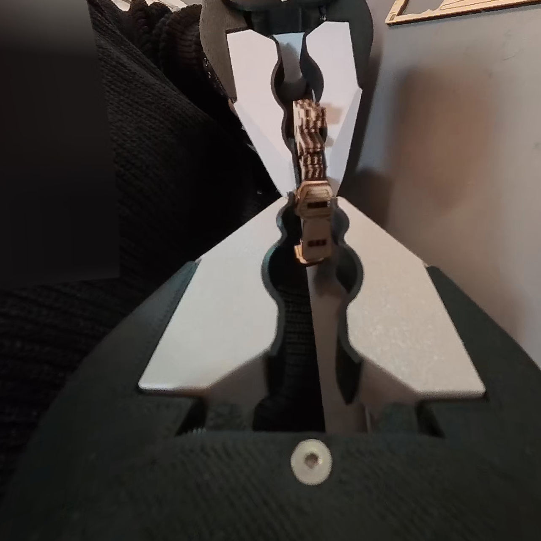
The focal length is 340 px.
(1) closer one? the spot at (515,167) / the dark knitted sleeve seen at (171,128)
Options: the spot at (515,167) | the dark knitted sleeve seen at (171,128)
Solution: the spot at (515,167)
(2) Is the camera closer to the spot at (427,130) than to the spot at (191,318)?
Options: Yes | No
Solution: No
(3) Of the two, the spot at (313,382) and the spot at (401,257), which is closest to the camera?
Options: the spot at (401,257) | the spot at (313,382)
Solution: the spot at (401,257)
(4) Okay, the spot at (183,322) versus the spot at (316,172): which one's closer to the camera?
Options: the spot at (183,322) | the spot at (316,172)
Solution: the spot at (183,322)
